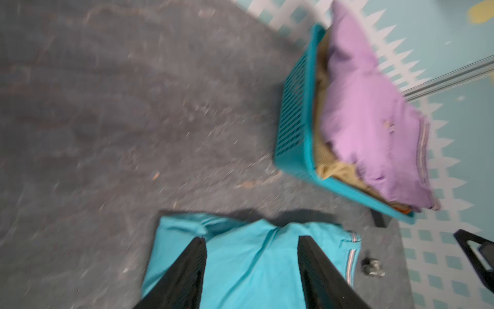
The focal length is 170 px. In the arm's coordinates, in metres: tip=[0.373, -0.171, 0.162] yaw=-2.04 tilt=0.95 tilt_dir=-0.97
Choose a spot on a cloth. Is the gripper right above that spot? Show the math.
Cloth: at (251, 273)
Going straight down, the gripper lands at: (183, 229)
Gap right in the image: about 0.082 m
Gap up in the image: about -0.049 m
Image right, in the arm's axes = (cos(yaw), sin(yaw)) = (cos(-2.04), sin(-2.04)) = (-0.452, -0.892)
Image up, in the arm's axes = (-sin(yaw), cos(yaw)) = (0.892, -0.452)
Move = gap right * image right + gap up * image up = 0.082 * (-0.452, -0.892) + (-0.049) * (0.892, -0.452) = (-0.081, -0.051) m
New position = tip + move = (0.373, -0.171) + (-0.081, -0.051) = (0.292, -0.222) m
Distance to move = sqrt((-0.081)^2 + (-0.051)^2) = 0.096 m
Lined up (within 0.02 m)? 0.096 >= 0.02, so no
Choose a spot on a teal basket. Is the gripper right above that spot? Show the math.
Teal basket: at (294, 152)
Going straight down, the gripper lands at: (183, 229)
Gap right in the image: about 0.126 m
Gap up in the image: about 0.093 m
Image right, in the arm's axes = (cos(yaw), sin(yaw)) = (cos(-2.04), sin(-2.04)) = (-0.452, -0.892)
Image up, in the arm's axes = (-sin(yaw), cos(yaw)) = (0.892, -0.452)
Move = gap right * image right + gap up * image up = 0.126 * (-0.452, -0.892) + 0.093 * (0.892, -0.452) = (0.026, -0.154) m
New position = tip + move = (0.373, -0.171) + (0.026, -0.154) = (0.399, -0.325) m
Distance to move = sqrt(0.026^2 + (-0.154)^2) = 0.156 m
Lined up (within 0.02 m)? 0.156 >= 0.02, so no
